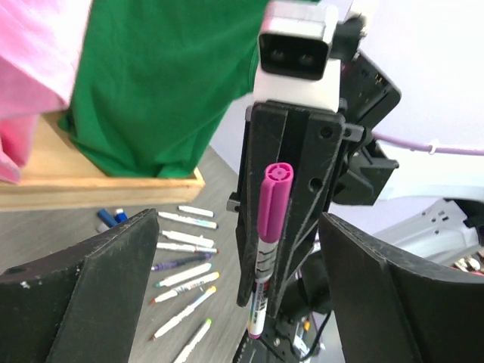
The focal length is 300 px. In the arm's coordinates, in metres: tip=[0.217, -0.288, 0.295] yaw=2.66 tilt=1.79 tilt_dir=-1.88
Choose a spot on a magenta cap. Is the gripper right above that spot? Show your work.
Magenta cap: pixel (280, 173)
Spot straight below the gripper: (237, 216)
Offset right in the image: about -0.002 m
Offset up in the image: about -0.002 m
Image right, in the arm's axes = (cos(yaw), sin(yaw)) = (cos(2.66), sin(2.66)) = (-0.886, 0.463)
Image up, in the arm's axes = (-sin(yaw), cos(yaw)) = (-0.463, -0.886)
Move = offset right * image right + offset up * image up = -0.002 * (-0.886, 0.463) + (-0.002) * (-0.463, -0.886) = (0.003, 0.001) m
Target = tip + move = (0.217, -0.288) + (0.003, 0.001) = (0.220, -0.287) m
Length of the move = sqrt(0.003^2 + 0.001^2) = 0.003 m
Lined up (within 0.02 m)? 0.003 < 0.02, so yes
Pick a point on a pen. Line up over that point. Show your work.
Pen: pixel (174, 321)
Spot straight below the gripper: (237, 216)
Offset right in the image: about 0.107 m (as if seen from straight overhead; perspective puts the point's pixel left of the landing spot)
Offset up in the image: about 0.107 m (as if seen from straight overhead; perspective puts the point's pixel below the landing spot)
Image right, in the arm's axes = (cos(yaw), sin(yaw)) = (cos(2.66), sin(2.66)) = (-0.886, 0.463)
Image up, in the arm's axes = (-sin(yaw), cos(yaw)) = (-0.463, -0.886)
Move = offset right * image right + offset up * image up = 0.107 * (-0.886, 0.463) + 0.107 * (-0.463, -0.886) = (-0.144, -0.045) m
Target = tip + move = (0.217, -0.288) + (-0.144, -0.045) = (0.073, -0.333) m
Length of the move = sqrt((-0.144)^2 + (-0.045)^2) = 0.151 m
Already lined up (within 0.02 m)? 0.151 >= 0.02, so no
